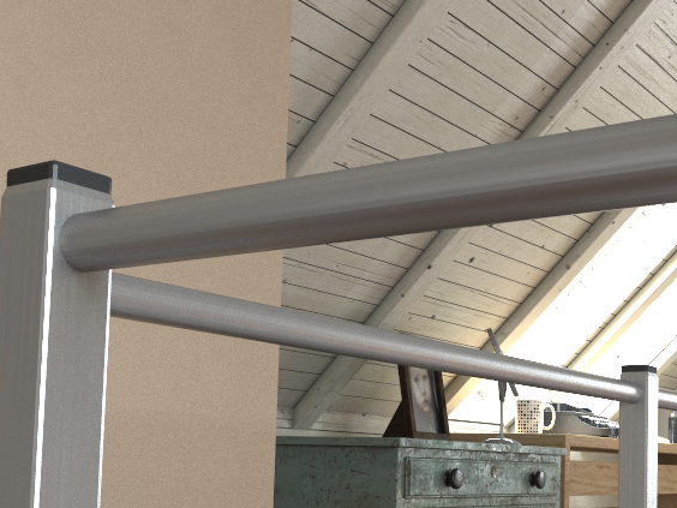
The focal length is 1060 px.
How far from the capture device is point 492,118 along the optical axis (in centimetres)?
240

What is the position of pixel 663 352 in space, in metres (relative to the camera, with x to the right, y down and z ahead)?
(1.26, 0.38, 4.02)

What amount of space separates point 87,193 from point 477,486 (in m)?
2.06

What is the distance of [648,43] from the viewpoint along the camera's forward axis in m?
2.54

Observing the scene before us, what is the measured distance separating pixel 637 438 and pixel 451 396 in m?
2.08

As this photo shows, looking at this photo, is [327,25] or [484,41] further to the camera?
[484,41]

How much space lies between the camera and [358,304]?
2.61 m

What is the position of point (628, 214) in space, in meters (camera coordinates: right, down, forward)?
(0.82, -0.11, 2.99)

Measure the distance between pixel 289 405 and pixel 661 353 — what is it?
188 centimetres

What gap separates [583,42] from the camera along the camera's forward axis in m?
2.39

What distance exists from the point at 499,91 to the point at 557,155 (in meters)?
2.10

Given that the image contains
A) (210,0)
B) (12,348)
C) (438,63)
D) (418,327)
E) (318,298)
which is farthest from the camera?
(418,327)

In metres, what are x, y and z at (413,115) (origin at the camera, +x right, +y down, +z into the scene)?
(0.16, -0.28, 2.24)

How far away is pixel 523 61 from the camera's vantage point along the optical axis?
232 cm

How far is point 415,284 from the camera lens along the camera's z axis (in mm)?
2609

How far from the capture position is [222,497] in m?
1.39

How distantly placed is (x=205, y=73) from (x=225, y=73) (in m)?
0.04

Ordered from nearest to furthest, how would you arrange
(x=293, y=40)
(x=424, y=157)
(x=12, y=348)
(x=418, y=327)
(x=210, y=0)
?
1. (x=424, y=157)
2. (x=12, y=348)
3. (x=210, y=0)
4. (x=293, y=40)
5. (x=418, y=327)

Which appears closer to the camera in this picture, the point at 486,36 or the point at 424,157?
the point at 424,157

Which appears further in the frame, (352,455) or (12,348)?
(352,455)

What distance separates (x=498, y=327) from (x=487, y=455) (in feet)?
2.37

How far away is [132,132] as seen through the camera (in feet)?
4.37

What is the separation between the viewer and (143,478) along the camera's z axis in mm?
1283
